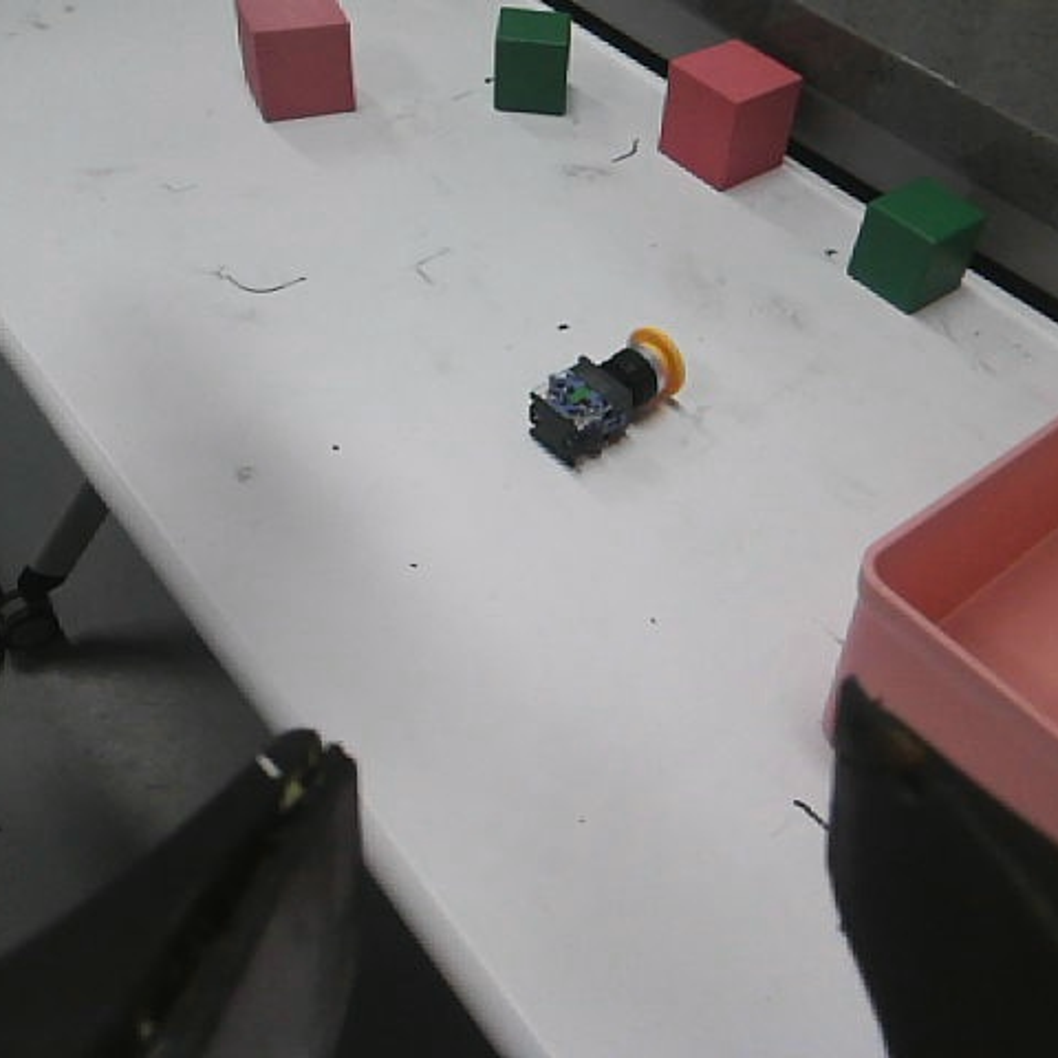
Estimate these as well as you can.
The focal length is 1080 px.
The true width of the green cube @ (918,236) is 6.6 cm.
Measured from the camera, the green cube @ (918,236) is 59.5 cm away.
